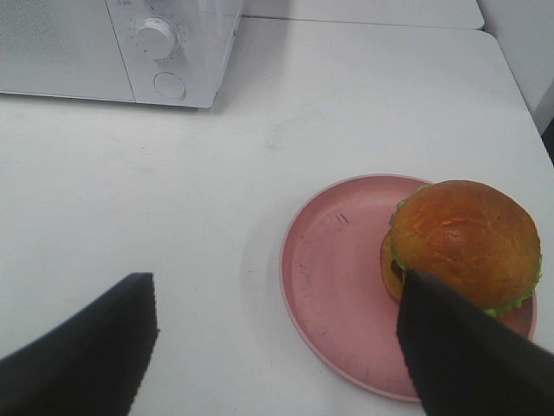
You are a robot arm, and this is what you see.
[request] How far to the left or right of where the gripper is pointing is the round pink plate seen at <334, 287> in mm? A rough figure will do.
[reply] right 56
[request] In this image, is the burger seen at <464, 238> less than 100 mm from the tips of the fingers? Return a boolean.
[reply] False
[request] Along the direction of approach, how far does the round pink plate seen at <334, 287> lie ahead of the tips in mm? A rough figure will do. Just the number.
[reply] 228
